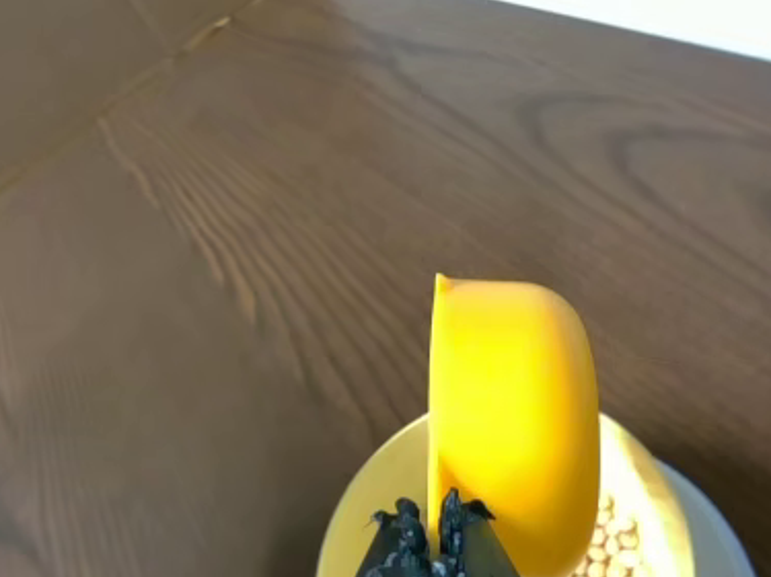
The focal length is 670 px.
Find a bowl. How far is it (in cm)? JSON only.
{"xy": [391, 475], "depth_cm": 24.6}
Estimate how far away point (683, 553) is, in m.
0.183
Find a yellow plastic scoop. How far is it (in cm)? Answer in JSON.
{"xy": [515, 395], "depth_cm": 11.3}
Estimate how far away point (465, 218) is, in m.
0.434
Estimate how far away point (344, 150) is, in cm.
54.0
